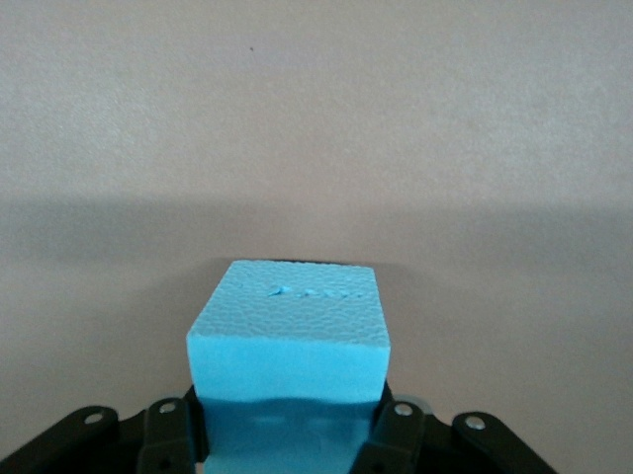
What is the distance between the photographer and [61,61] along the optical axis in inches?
6.60

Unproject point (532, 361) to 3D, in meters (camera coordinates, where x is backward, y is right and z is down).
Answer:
(-0.191, 0.107, 0.061)

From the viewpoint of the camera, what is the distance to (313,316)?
0.392 ft

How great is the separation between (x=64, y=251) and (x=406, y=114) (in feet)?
0.566

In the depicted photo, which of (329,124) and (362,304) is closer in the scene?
(362,304)

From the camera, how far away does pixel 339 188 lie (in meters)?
0.177

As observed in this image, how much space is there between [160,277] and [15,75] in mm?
109

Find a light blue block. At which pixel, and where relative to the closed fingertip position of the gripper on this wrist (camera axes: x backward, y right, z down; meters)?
(289, 341), offset (0.057, 0.002, -0.034)

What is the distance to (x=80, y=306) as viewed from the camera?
7.34 inches

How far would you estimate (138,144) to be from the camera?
0.570ft

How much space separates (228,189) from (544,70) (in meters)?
0.151

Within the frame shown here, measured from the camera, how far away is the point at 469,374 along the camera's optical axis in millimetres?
190

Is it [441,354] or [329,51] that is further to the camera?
[441,354]

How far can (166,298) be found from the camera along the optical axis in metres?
0.186

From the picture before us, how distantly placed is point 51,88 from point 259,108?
0.093 meters

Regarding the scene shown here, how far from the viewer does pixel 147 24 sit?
0.165m

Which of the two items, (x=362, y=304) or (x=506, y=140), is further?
(x=506, y=140)

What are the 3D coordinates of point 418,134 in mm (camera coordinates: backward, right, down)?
(-174, 45, -48)
